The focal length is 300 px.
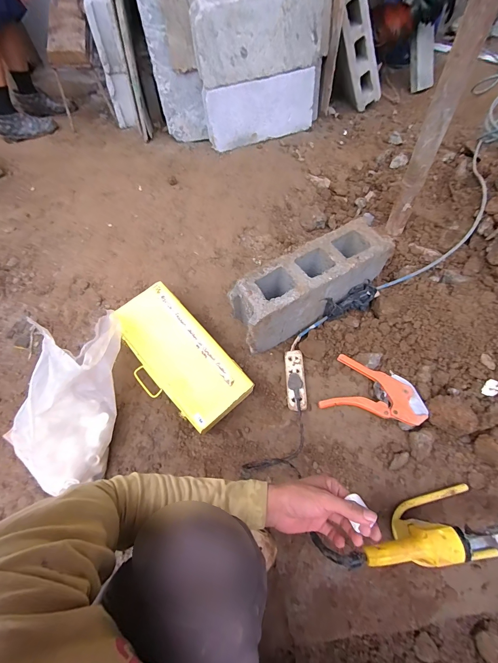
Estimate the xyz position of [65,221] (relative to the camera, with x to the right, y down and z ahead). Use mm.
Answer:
(-621, -372, 1008)

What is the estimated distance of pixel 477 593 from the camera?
54.4 centimetres

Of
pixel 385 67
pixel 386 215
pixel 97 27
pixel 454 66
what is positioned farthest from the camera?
pixel 385 67

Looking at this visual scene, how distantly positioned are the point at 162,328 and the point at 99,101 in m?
1.445

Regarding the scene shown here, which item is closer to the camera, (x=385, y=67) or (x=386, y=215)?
(x=386, y=215)

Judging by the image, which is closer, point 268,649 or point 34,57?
point 268,649

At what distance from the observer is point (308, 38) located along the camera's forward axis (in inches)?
36.62

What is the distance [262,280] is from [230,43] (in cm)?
79.4

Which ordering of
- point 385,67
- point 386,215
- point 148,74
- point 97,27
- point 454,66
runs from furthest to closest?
point 385,67, point 148,74, point 97,27, point 386,215, point 454,66

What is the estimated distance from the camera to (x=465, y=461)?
632mm

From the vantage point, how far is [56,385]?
1.675 ft

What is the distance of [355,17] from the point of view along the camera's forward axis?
102.6 centimetres

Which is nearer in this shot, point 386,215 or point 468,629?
point 468,629

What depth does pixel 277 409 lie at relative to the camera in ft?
2.340

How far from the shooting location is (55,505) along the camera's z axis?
0.901 feet

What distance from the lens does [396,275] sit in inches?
30.91

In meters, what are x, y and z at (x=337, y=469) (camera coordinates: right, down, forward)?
(0.194, 0.303, 0.654)

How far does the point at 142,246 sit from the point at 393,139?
38.76 inches

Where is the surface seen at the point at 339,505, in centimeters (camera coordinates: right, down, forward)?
(11.3, 21.7, 37.1)

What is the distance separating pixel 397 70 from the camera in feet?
4.591

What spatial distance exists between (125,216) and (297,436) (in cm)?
87.4

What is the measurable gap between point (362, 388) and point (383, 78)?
1512 millimetres

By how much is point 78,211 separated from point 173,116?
51.1 centimetres
